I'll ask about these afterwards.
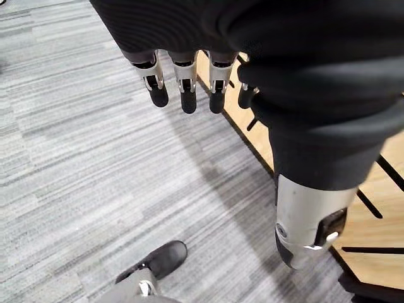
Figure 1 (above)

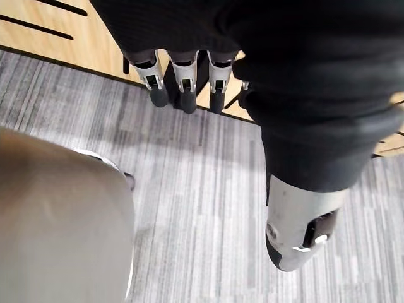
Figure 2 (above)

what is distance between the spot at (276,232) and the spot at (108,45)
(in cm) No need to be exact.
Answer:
roughly 58 cm
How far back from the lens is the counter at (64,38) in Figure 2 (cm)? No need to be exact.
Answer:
The camera is 47 cm from the counter at (64,38) in Figure 2.
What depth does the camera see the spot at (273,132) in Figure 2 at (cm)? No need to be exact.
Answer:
It's roughly 7 cm from the lens.
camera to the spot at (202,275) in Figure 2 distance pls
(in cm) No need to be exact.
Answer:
About 65 cm from the camera.
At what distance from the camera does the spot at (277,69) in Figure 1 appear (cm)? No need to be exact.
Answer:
That's 6 cm.
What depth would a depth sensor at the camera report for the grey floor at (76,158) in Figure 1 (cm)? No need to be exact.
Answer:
I'd estimate 60 cm.
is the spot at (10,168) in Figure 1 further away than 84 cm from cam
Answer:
no
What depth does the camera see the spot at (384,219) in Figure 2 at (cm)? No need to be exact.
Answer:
About 105 cm from the camera.
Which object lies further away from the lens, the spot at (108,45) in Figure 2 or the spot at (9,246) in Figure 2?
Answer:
The spot at (108,45) in Figure 2 is deeper.
